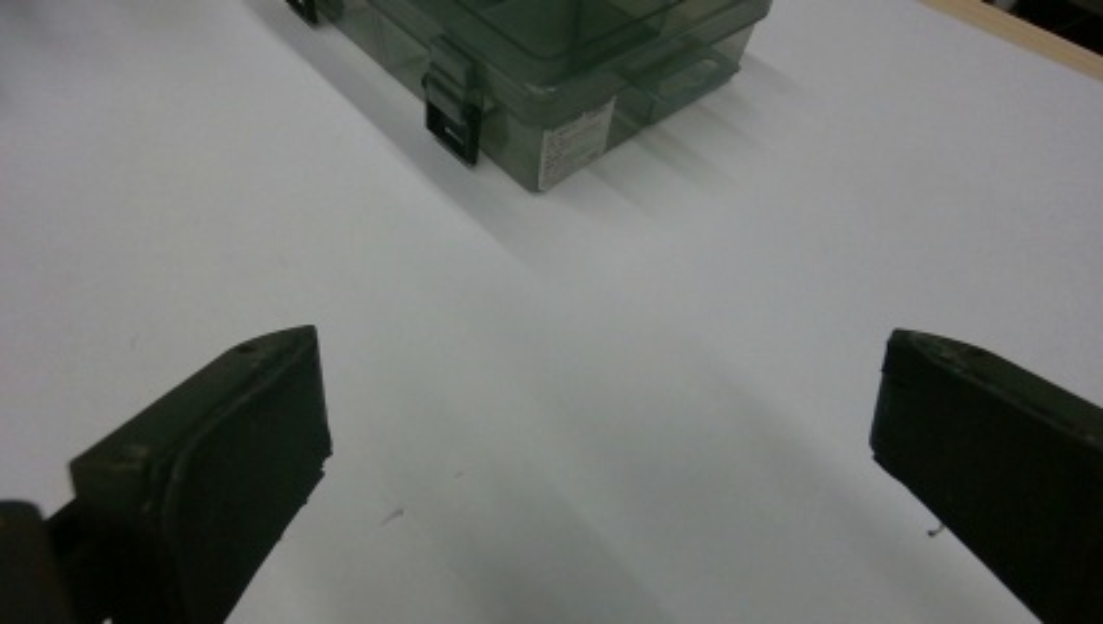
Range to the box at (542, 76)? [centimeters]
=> 17.5 centimeters
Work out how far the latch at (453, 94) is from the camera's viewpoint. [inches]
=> 7.6 inches
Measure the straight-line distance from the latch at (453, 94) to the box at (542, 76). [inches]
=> 1.4 inches
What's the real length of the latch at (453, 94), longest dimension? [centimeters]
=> 4.1 centimeters
